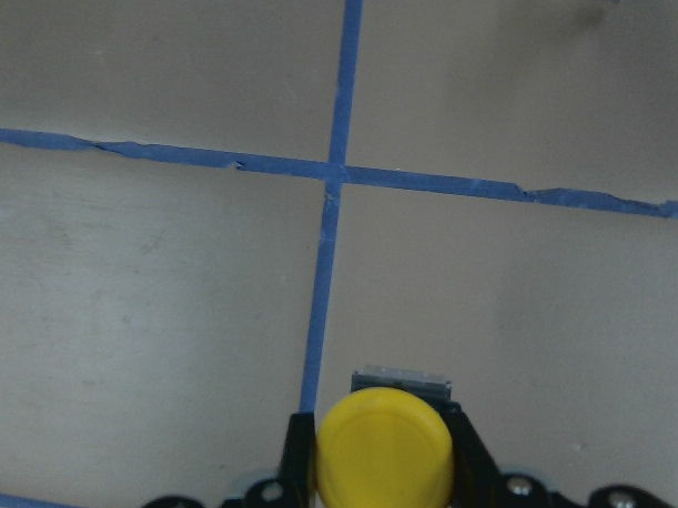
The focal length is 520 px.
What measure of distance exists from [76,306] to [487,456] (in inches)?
11.21

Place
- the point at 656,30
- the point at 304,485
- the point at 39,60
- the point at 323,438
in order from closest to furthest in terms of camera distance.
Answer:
the point at 304,485 < the point at 323,438 < the point at 656,30 < the point at 39,60

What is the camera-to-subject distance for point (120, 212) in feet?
1.04

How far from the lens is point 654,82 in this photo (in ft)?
0.92

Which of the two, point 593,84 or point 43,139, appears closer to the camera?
point 593,84

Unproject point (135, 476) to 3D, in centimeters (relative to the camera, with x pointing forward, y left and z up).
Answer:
(33.5, 13.2, -14.5)

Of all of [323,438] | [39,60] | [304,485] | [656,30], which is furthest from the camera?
[39,60]

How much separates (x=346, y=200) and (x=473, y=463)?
0.652 feet

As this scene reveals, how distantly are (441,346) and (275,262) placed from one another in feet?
0.36

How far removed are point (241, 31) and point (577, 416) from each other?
0.30 meters

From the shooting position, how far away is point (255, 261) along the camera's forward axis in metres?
0.31

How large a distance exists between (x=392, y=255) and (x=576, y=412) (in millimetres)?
143

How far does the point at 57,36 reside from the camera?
1.015ft

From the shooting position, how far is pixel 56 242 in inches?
12.72

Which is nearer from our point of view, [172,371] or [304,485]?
[304,485]

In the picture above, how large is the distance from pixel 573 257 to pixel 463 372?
92mm

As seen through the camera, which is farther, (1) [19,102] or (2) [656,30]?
(1) [19,102]

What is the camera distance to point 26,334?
0.33 m

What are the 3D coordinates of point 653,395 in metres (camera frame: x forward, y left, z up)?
(0.299, -0.183, -0.083)

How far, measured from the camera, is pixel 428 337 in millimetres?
308

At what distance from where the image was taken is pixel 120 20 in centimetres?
30.5

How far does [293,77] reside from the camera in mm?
299

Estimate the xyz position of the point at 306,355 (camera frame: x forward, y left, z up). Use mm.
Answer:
(316, 20, -62)
